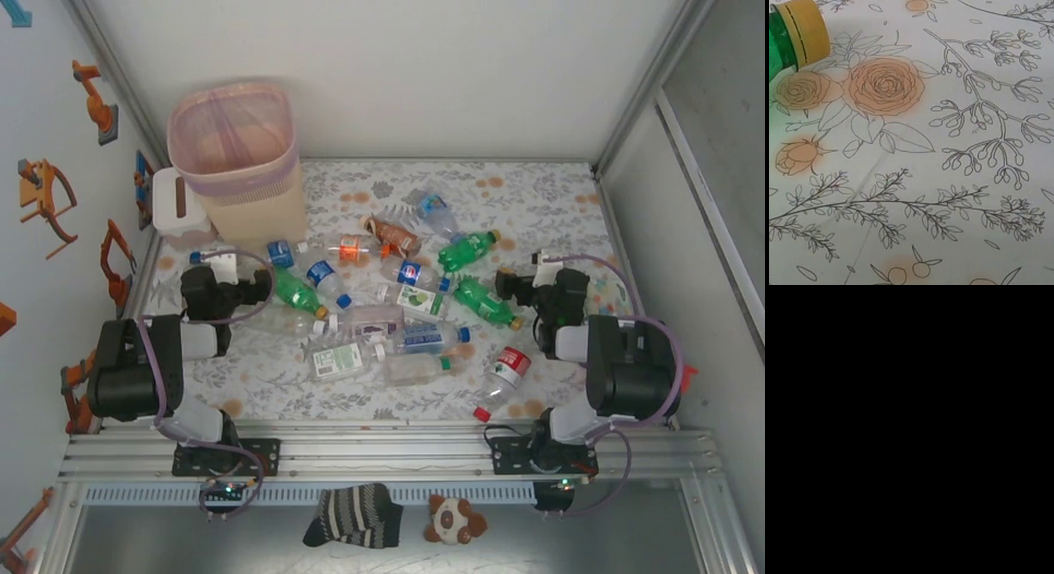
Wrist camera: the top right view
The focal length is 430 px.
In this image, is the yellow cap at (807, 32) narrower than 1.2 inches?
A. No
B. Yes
B.

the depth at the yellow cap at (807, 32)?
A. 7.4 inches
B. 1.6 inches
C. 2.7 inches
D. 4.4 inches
A.

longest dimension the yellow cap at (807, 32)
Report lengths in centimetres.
2.9 centimetres.

